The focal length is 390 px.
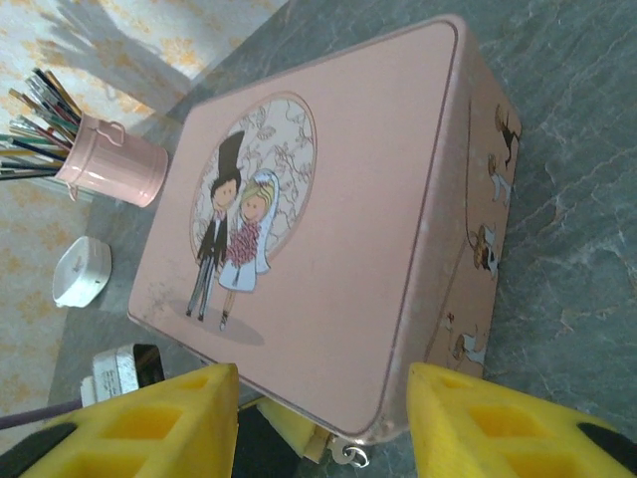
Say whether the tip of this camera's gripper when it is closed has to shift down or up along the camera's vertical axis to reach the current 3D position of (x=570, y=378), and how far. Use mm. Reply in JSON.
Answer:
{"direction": "down", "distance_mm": 28}

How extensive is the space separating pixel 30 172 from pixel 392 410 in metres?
0.526

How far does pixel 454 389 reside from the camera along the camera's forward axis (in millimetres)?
76

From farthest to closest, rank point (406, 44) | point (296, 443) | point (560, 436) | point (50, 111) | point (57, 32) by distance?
point (57, 32), point (50, 111), point (296, 443), point (406, 44), point (560, 436)

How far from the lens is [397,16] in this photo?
31.4 cm

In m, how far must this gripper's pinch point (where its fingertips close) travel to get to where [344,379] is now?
0.061

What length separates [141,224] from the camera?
549 millimetres

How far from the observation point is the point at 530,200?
0.204 m

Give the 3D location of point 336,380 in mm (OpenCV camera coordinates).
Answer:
(6, 57, 152)

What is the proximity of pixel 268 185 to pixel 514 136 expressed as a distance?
0.136 meters

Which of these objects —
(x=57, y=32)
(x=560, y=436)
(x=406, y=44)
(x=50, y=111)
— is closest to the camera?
(x=560, y=436)

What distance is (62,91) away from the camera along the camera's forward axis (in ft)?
1.518

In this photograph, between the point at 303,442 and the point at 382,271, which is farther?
the point at 303,442

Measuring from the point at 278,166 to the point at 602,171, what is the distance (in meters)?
0.163

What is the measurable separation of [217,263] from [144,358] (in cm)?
7.0

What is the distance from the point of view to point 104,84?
59.0cm

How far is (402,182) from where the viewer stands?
0.520 feet

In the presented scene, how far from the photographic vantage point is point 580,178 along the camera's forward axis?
0.191 m

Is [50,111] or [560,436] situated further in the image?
[50,111]

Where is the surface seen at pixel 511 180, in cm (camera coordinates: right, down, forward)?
(10.1, -2.9, 20.8)

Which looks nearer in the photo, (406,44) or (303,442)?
(406,44)

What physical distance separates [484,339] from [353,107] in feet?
0.432

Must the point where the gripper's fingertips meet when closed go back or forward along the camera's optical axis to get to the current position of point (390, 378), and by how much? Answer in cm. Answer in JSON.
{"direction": "forward", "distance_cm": 4.5}

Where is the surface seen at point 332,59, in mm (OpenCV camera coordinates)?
(6, -96, 211)

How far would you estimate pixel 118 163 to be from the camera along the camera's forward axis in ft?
1.628

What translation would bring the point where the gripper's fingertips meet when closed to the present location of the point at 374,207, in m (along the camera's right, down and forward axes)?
(0.022, -0.047, 0.071)

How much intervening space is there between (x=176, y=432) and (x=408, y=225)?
0.111 meters
